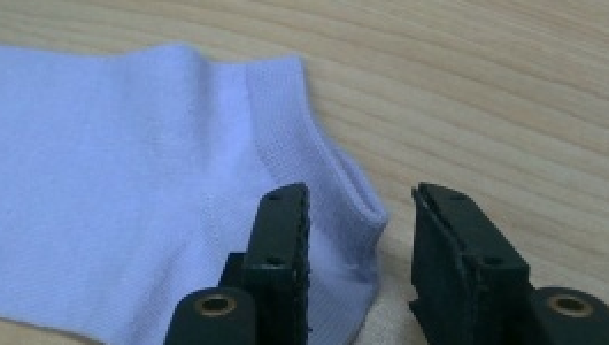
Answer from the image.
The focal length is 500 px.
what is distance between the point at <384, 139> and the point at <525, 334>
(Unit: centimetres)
7.8 cm.
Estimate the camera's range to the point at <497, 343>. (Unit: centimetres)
7.0 cm.
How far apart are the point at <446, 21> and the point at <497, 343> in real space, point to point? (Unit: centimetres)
11.3 cm.
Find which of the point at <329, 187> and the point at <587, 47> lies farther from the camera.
The point at <587, 47>.
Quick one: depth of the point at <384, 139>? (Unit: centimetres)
13.6 cm.
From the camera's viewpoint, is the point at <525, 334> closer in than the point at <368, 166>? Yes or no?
Yes.
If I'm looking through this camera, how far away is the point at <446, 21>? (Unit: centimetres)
15.6 cm.
